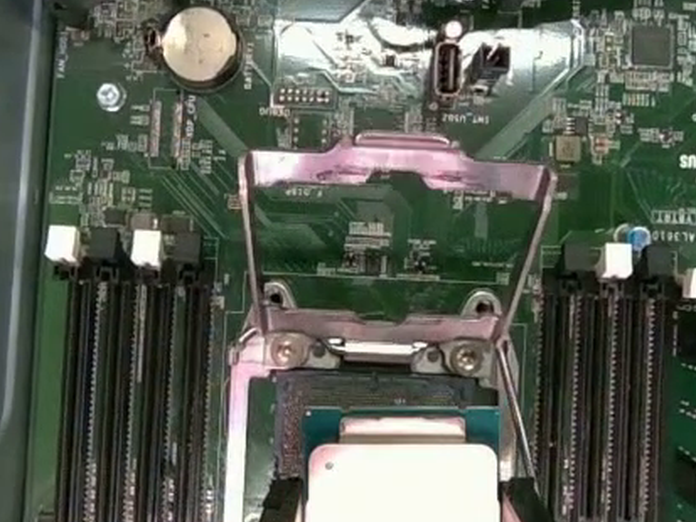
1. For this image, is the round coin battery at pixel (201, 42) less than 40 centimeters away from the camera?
Yes
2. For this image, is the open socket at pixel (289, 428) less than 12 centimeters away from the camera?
No
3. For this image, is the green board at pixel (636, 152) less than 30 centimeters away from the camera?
Yes
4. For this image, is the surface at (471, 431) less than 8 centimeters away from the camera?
No
